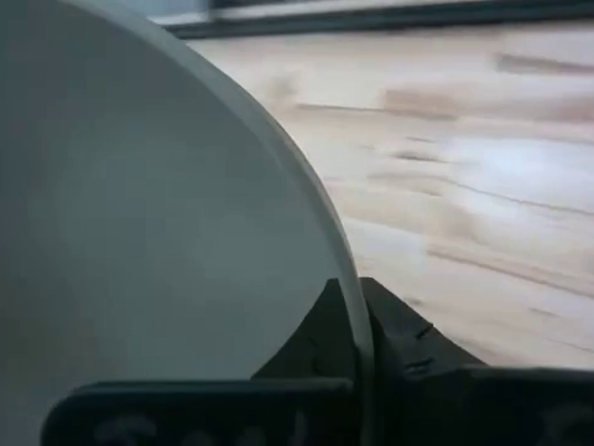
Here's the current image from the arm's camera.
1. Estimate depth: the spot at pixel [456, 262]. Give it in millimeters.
410 millimeters
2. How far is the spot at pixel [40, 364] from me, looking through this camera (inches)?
5.7 inches
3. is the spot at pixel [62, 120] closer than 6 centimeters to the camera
no
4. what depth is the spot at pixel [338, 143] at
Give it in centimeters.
49.8 centimeters
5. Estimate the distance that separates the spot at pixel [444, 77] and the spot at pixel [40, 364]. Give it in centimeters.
43.8 centimeters
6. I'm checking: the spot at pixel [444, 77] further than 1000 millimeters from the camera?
no
